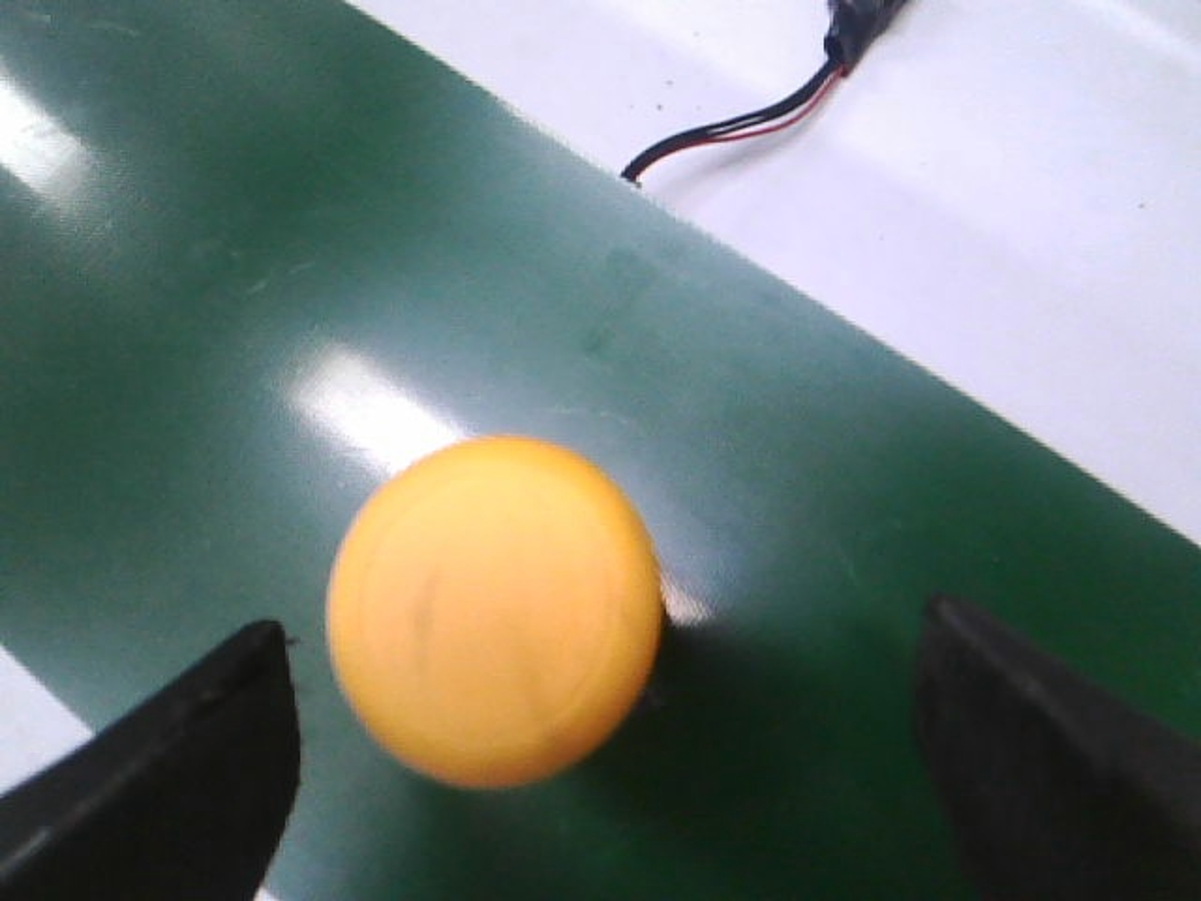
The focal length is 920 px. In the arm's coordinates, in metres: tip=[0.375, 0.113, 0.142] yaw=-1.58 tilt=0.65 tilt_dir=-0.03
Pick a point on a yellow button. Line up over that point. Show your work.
Yellow button: pixel (494, 614)
Going straight down, the gripper lands at: (618, 682)
Error right in the picture ≈ -0.013 m
Error up in the picture ≈ 0.007 m
Picture right, in the arm's axes = (cos(yaw), sin(yaw)) = (cos(-1.58), sin(-1.58)) = (-0.009, -1.000)
Picture up, in the arm's axes = (-sin(yaw), cos(yaw)) = (1.000, -0.009)
Move = error right × picture right + error up × picture up = -0.013 × (-0.009, -1.000) + 0.007 × (1.000, -0.009) = (0.007, 0.013) m
Goal = tip + move = (0.375, 0.113) + (0.007, 0.013) = (0.382, 0.126) m
Length of the move = √(0.007² + 0.013²) = 0.015 m
Lined up before the move (within 0.02 m)? 0.015 < 0.02, so yes
